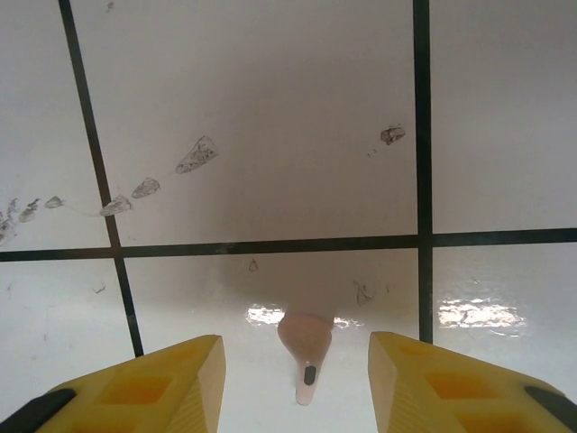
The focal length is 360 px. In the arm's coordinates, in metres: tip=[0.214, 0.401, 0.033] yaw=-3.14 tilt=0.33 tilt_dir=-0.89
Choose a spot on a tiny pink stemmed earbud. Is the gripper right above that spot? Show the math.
Tiny pink stemmed earbud: pixel (304, 338)
Spot straight below the gripper: (308, 316)
Gap right in the picture ≈ 0.000 m
Gap up in the picture ≈ -0.006 m
Picture right, in the arm's axes = (cos(yaw), sin(yaw)) = (cos(-3.14), sin(-3.14)) = (-1.000, -0.002)
Picture up, in the arm's axes = (-sin(yaw), cos(yaw)) = (0.002, -1.000)
Move = gap right × picture right + gap up × picture up = 0.000 × (-1.000, -0.002) + (-0.006) × (0.002, -1.000) = (0.000, 0.006) m
Target = tip + move = (0.214, 0.401) + (0.000, 0.006) = (0.214, 0.407) m
Distance to move = √(0.000² + 0.006²) = 0.006 m
Lined up (within 0.02 m)? 0.006 < 0.02, so yes
